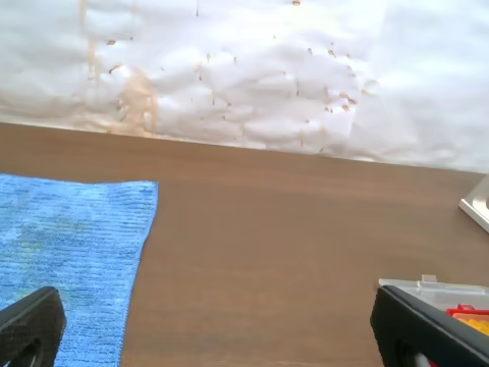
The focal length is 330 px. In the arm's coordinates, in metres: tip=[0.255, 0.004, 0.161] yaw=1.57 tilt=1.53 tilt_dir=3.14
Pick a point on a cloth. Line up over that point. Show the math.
Cloth: pixel (4, 245)
Going straight down, the gripper lands: below the image
Offset right in the image ≈ -0.206 m
Offset up in the image ≈ 0.185 m
Image right, in the arm's axes = (cos(yaw), sin(yaw)) = (cos(1.57), sin(1.57)) = (0.001, 1.000)
Image up, in the arm's axes = (-sin(yaw), cos(yaw)) = (-1.000, 0.001)
Move = offset right · image right + offset up · image up = -0.206 · (0.001, 1.000) + 0.185 · (-1.000, 0.001) = (-0.185, -0.206) m
New position = tip + move = (0.255, 0.004) + (-0.185, -0.206) = (0.070, -0.202) m
Length of the move = √((-0.185)² + (-0.206)²) = 0.277 m
Lined up before the move (within 0.02 m)? 0.277 ≥ 0.02, so no
